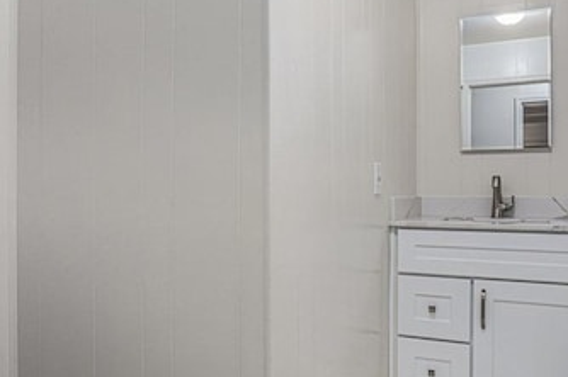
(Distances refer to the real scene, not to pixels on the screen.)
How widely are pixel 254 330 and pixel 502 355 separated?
1.26 m

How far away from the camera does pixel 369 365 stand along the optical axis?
2042 mm

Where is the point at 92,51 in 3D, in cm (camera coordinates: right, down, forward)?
(-55, -40, 158)

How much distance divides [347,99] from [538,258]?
1.00 meters

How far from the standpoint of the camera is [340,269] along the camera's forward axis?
5.84 ft

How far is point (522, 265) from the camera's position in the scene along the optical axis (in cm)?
208

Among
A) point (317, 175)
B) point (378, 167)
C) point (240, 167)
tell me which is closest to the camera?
point (240, 167)

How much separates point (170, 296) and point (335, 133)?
2.39 ft

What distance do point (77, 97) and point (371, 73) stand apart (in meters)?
1.09

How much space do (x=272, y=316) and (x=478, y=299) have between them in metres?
1.16

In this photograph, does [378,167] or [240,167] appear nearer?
[240,167]

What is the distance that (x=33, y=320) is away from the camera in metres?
1.68

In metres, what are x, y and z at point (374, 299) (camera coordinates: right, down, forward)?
(0.36, 0.44, 2.11)

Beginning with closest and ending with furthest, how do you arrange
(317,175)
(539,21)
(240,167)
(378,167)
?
(240,167), (317,175), (378,167), (539,21)

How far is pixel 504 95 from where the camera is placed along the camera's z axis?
2.63m

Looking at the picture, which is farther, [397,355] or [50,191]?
[397,355]

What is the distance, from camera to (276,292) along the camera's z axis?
1.33 meters

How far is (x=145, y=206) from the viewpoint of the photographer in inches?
58.3

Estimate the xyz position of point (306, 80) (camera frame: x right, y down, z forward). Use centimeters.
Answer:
(7, -30, 151)

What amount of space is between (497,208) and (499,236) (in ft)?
1.51

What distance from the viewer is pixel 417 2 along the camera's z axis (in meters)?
2.81

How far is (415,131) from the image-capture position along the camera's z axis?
2.77 m
